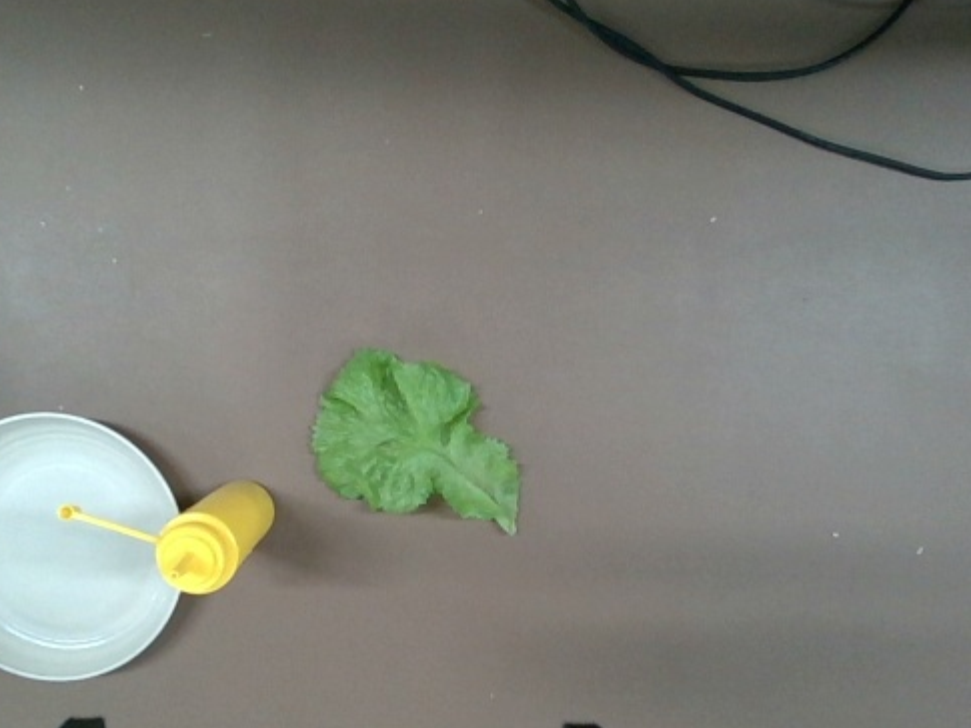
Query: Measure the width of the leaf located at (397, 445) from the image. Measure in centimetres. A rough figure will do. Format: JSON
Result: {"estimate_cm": 14}
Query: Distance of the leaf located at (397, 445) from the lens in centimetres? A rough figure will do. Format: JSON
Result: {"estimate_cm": 56}
